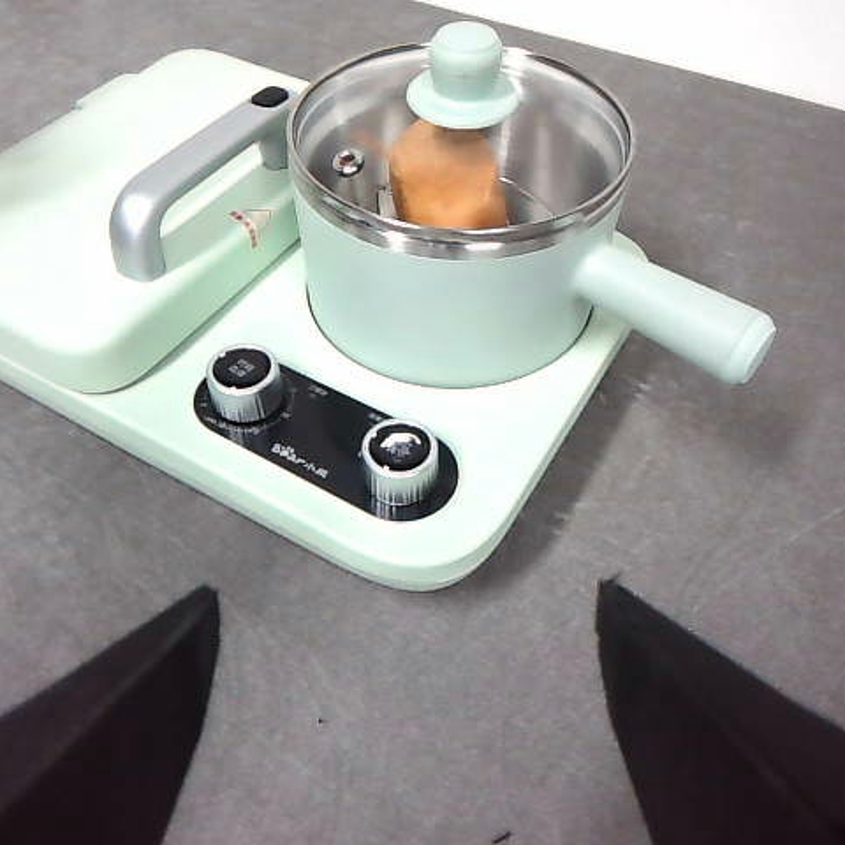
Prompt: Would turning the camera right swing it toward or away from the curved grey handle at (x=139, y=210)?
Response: away from

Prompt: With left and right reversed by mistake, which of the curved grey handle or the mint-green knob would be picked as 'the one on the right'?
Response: the curved grey handle

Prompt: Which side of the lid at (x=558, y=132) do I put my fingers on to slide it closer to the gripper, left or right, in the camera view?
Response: right

